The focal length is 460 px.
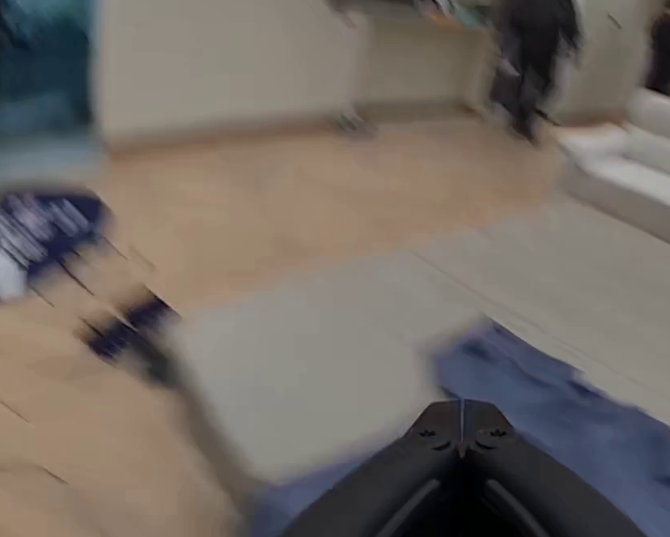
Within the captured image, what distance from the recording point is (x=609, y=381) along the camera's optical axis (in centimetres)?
54.6

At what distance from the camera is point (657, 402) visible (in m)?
0.510

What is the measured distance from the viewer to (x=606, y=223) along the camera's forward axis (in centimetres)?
100.5

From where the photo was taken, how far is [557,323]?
63.7 centimetres

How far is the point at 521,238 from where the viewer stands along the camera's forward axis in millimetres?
864

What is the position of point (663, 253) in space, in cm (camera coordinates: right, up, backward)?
(77.9, 1.6, -90.7)

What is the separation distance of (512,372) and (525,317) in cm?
14.1

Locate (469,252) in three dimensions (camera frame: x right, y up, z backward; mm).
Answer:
(237, 27, -788)

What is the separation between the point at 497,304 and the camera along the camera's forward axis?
0.665 meters

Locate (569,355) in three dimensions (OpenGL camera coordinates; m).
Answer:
(0.321, -0.131, -0.583)

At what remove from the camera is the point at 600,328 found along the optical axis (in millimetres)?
640

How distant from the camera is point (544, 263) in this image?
0.789m

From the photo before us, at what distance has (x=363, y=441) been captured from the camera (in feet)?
1.486
